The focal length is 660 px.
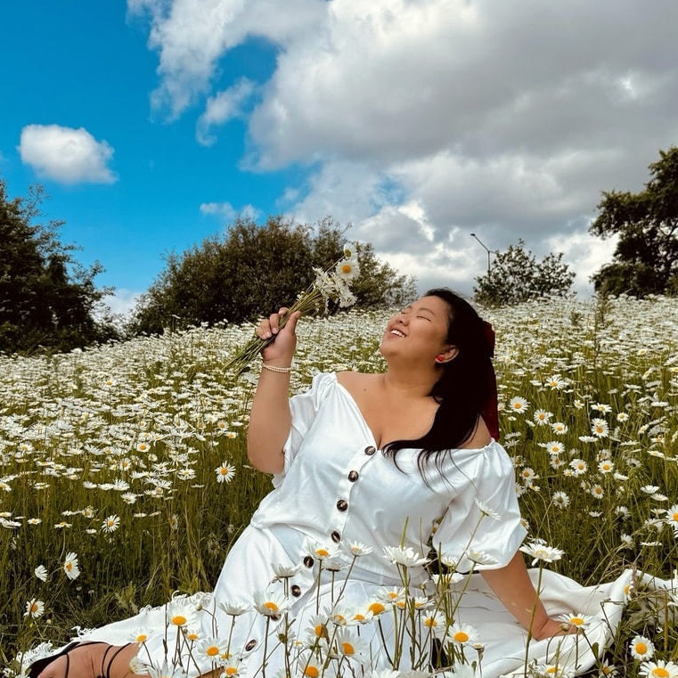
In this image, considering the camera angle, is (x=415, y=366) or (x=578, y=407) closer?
(x=415, y=366)

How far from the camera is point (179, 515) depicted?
11.4 feet

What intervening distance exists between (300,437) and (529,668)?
1.48 meters

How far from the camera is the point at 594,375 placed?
501 centimetres

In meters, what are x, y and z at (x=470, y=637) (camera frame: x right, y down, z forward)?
(0.29, 0.65, 1.41)

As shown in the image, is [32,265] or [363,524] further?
[32,265]

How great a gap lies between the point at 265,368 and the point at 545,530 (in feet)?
5.26

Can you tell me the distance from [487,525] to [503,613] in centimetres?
45

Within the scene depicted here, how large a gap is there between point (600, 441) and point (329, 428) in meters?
2.13

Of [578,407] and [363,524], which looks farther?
[578,407]

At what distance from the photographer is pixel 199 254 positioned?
25000 mm

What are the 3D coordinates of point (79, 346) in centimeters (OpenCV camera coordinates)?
(-720, 22, 1862)

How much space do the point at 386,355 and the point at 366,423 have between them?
0.96 feet

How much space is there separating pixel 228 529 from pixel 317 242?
918 inches

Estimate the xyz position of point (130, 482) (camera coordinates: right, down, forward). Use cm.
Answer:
(-119, 82, 379)

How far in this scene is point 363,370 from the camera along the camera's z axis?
6.73 meters

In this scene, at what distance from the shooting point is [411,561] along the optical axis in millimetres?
1459

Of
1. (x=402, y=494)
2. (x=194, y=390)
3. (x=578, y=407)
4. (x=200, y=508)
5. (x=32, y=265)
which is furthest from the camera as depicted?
(x=32, y=265)

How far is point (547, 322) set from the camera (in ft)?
24.8

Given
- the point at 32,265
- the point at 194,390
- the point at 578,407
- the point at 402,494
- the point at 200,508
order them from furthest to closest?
1. the point at 32,265
2. the point at 194,390
3. the point at 578,407
4. the point at 200,508
5. the point at 402,494

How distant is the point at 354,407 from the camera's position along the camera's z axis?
2.77 meters

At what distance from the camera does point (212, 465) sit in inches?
159

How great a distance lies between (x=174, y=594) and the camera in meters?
2.54
